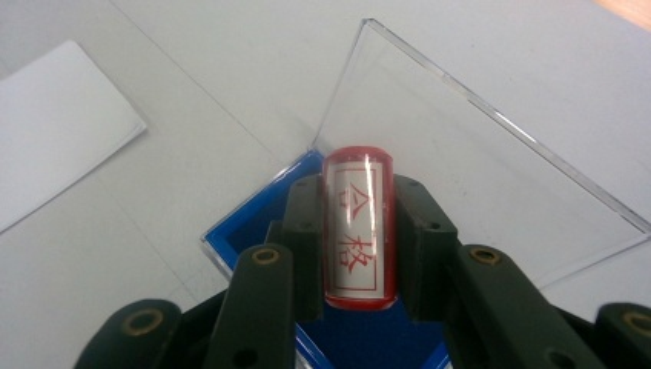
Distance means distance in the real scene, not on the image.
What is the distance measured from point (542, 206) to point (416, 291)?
0.18 metres

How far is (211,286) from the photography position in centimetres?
18.9

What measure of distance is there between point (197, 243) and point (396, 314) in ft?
0.40

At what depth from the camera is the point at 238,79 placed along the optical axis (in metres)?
0.25

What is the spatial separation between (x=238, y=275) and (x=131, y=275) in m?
0.16

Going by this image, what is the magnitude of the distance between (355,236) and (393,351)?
109 millimetres

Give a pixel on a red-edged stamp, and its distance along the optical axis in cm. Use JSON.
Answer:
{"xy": [356, 226], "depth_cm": 8.8}

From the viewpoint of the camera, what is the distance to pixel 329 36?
26.6 cm

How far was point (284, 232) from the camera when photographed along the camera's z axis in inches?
2.99

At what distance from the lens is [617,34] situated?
0.28 metres

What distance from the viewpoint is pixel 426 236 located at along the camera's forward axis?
74mm

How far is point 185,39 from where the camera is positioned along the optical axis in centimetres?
26.1

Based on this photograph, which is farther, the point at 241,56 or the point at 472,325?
the point at 241,56

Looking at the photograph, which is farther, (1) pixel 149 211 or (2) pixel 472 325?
(1) pixel 149 211

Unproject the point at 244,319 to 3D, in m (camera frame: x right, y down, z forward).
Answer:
(-0.013, 0.022, 0.054)

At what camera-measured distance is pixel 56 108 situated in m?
0.23

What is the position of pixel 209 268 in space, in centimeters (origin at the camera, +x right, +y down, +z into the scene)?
(-6.7, 4.9, 19.3)

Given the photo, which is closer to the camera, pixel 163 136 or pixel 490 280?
pixel 490 280
